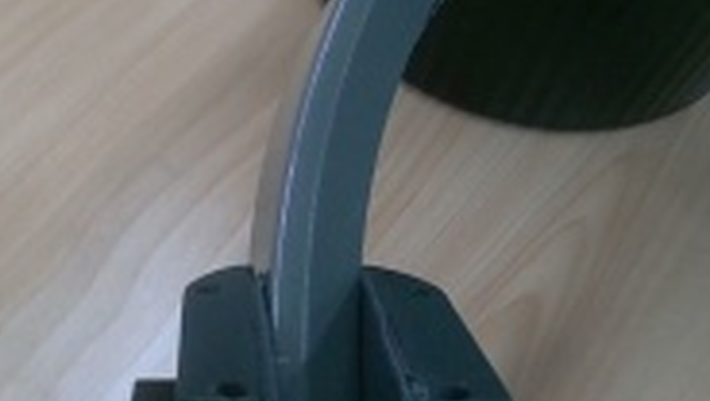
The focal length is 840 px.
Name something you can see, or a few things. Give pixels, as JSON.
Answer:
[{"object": "ring", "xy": [333, 190]}]

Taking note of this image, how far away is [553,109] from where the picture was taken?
337mm

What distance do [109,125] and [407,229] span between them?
0.395ft

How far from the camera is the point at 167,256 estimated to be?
0.292 metres

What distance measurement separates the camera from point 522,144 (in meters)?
0.343

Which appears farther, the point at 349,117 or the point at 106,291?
the point at 106,291

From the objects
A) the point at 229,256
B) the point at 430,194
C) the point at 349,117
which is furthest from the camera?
the point at 430,194

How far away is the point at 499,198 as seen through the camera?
0.328 metres

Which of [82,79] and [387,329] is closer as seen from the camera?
[387,329]

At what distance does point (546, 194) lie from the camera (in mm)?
331

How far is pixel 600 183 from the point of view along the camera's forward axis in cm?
33.8

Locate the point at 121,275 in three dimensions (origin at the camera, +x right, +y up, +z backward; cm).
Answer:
(-8.2, -2.6, -28.5)

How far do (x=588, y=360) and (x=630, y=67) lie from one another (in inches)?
4.13

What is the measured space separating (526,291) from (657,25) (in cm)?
9.7

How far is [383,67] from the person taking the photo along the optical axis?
0.106m

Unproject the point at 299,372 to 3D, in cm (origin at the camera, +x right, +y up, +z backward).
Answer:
(-0.6, -1.9, -9.3)

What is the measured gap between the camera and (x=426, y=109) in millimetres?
345
